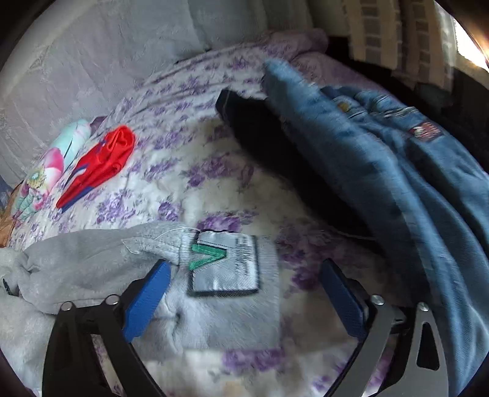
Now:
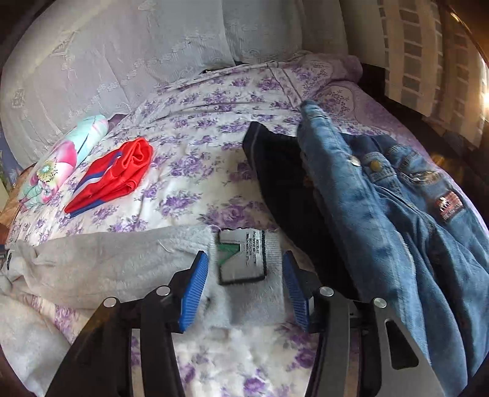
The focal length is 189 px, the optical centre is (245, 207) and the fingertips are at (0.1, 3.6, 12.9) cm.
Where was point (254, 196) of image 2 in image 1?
[231, 147]
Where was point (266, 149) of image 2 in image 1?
[237, 107]
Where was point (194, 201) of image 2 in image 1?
[176, 162]
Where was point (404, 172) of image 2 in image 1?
[375, 111]
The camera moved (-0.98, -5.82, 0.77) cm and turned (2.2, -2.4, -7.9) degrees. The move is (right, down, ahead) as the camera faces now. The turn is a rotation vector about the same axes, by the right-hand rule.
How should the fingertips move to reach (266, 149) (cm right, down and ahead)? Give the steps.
Same point in image 1: (237, 107)
Lens distortion: too large to triangulate
Depth by eye ≈ 24.3 cm
Right of the camera ≈ 2.9 cm
Down from the camera ≈ -7.8 cm
From the fingertips = (right, down, depth) − fingertips = (2.9, -7.8, 24.3) − (0.1, 3.6, 12.9) = (2.8, -11.4, 11.4) cm
Between the fingers? no
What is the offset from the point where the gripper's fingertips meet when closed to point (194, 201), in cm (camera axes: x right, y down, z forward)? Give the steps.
Same point in image 1: (176, 162)
Lens distortion: too large to triangulate
Depth by eye ≈ 25.4 cm
Right of the camera ≈ -7.0 cm
Down from the camera ≈ -0.9 cm
From the fingertips = (right, down, depth) − fingertips = (-7.0, -0.9, 25.4) − (0.1, 3.6, 12.9) = (-7.1, -4.5, 12.5) cm
Between the fingers? no
